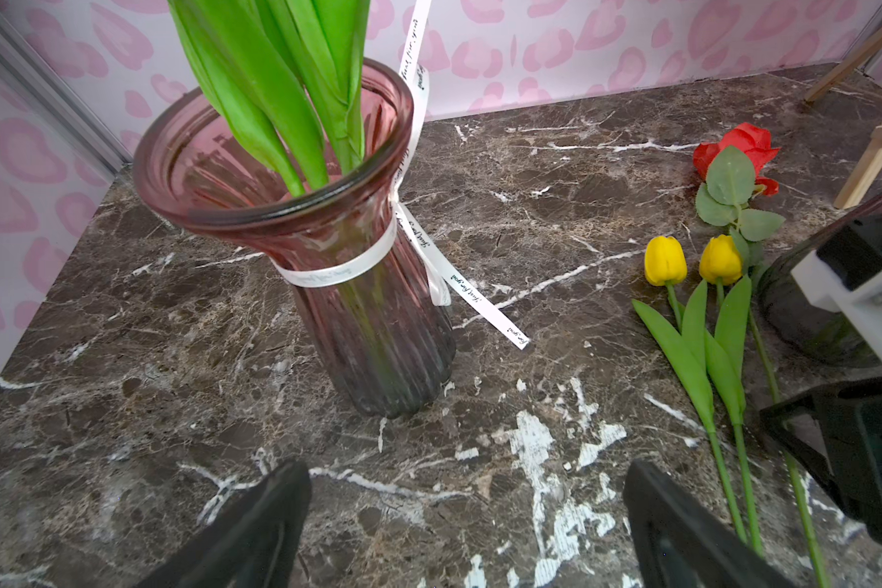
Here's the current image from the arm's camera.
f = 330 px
In gripper-forward terms, how far away is the red rose located at (738, 145) from the tips? Answer in centimeters. A rough figure will do. Return JSON.

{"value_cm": 32}

How far does the TCP still need to travel forward to reach the level of the ribboned vase located at (361, 279)? Answer in centimeters. A rough figure will do. Return JSON.

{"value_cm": 8}

Is the ribboned vase located at (361, 279) positioned to the left or right of the gripper in this frame? Return JSON.

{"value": "left"}

Lateral offset, tool tip to the red rose located at (738, 145)? Answer in centimeters. A rough figure will do. Return JSON. Positive means right.

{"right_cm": 29}

